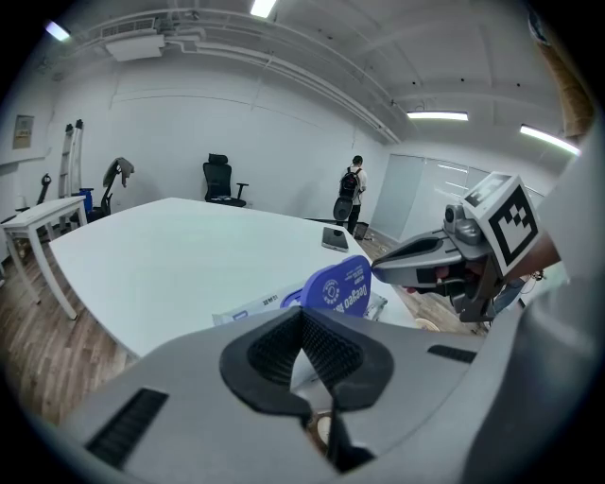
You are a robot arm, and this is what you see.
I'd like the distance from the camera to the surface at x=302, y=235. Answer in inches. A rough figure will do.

17 in

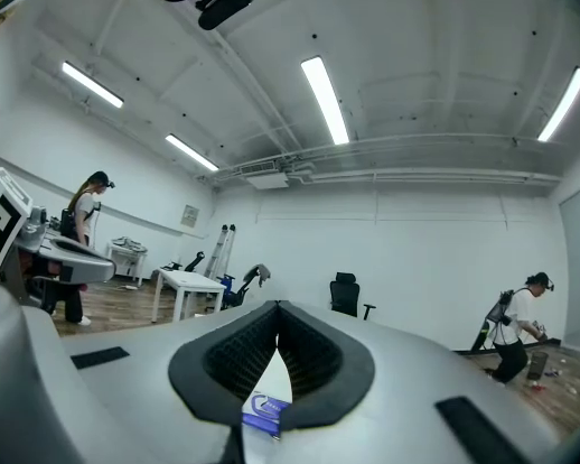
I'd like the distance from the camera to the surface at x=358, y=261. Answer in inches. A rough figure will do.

110 in

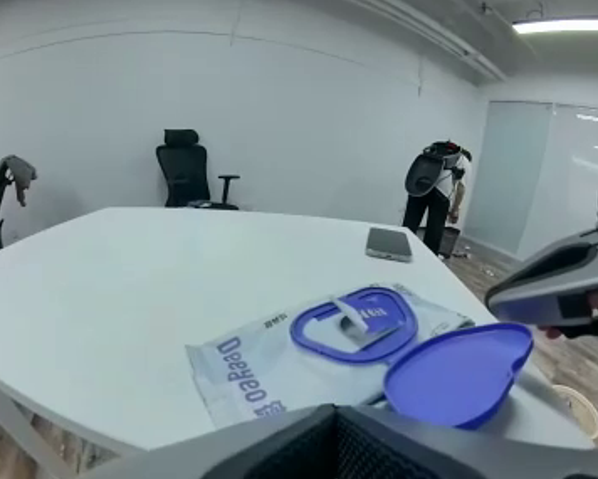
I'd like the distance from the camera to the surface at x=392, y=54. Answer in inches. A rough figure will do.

113 in

